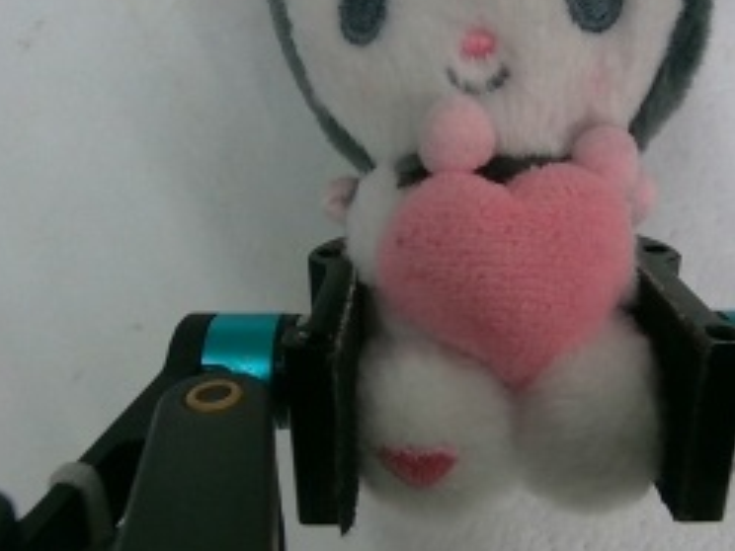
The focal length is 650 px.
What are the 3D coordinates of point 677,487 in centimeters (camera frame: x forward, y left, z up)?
(7.5, -3.7, -2.6)

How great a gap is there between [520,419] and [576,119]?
3.7 centimetres

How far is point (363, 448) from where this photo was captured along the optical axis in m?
0.082

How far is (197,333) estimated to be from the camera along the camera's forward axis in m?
0.083

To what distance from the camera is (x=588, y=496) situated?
0.077m

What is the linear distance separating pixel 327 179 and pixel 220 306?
3.2 centimetres

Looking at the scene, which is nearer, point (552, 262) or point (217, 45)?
point (552, 262)

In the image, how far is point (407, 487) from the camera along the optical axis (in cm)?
8.0

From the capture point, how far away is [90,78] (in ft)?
0.427

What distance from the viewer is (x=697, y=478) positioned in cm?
7.3

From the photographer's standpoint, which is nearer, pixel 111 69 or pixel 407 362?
pixel 407 362

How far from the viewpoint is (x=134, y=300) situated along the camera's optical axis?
128 millimetres

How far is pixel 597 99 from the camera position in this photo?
7.6 centimetres

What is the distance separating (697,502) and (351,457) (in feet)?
0.138

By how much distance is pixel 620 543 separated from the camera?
0.120 meters

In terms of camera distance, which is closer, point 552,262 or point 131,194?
point 552,262

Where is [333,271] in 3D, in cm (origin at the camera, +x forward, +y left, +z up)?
(8.7, 0.4, 0.1)

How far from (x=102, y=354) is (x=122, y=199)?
3.0 cm

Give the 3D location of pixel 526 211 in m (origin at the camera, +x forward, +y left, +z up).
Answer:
(0.072, -0.018, 0.007)
